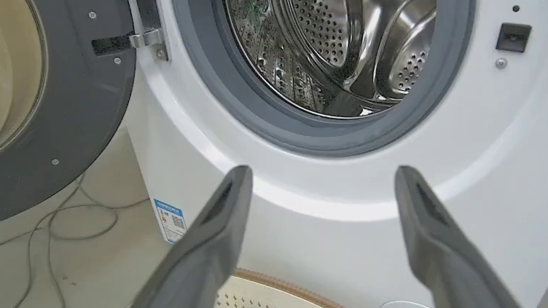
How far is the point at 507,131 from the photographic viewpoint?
298 millimetres

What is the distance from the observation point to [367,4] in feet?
2.23

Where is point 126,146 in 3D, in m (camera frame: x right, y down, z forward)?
(-0.447, -0.023, 1.158)

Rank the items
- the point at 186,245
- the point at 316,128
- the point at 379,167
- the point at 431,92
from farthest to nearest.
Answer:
the point at 316,128
the point at 379,167
the point at 431,92
the point at 186,245

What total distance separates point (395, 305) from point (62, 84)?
496mm

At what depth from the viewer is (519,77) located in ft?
0.90

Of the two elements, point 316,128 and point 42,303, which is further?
point 42,303

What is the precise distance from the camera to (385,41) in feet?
2.26

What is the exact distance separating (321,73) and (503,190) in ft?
1.73

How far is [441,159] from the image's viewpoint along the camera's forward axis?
350 mm

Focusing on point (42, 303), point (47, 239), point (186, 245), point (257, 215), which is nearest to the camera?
point (186, 245)

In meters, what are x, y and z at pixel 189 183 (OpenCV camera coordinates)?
(-0.130, 0.045, 0.583)

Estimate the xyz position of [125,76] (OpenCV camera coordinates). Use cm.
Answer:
(-18.4, -9.7, 47.6)

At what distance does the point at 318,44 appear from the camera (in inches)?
30.28

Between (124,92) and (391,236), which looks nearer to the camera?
(391,236)

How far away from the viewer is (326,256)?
0.49 meters

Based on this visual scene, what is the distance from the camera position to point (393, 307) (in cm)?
46.9

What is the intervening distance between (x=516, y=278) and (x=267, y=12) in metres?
0.62

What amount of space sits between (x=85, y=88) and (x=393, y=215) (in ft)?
1.29

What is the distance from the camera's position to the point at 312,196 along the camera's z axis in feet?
1.55

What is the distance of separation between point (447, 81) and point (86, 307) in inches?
27.20

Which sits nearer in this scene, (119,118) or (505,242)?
(505,242)

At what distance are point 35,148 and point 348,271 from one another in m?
0.42
